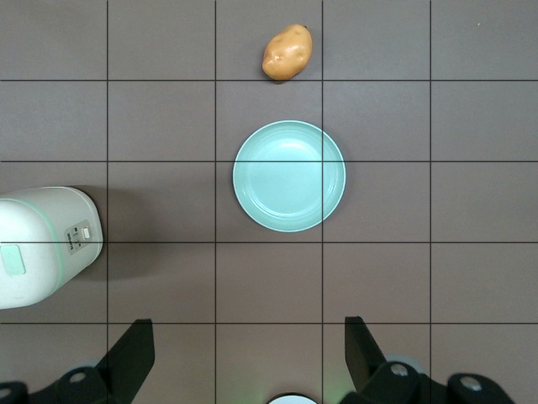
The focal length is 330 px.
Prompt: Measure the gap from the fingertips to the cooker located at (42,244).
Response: 44 cm.

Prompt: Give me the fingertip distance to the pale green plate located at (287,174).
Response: 44 cm.

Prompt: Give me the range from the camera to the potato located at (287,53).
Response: 50 cm.

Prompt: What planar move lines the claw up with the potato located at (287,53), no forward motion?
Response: Right 3 cm / up 24 cm.

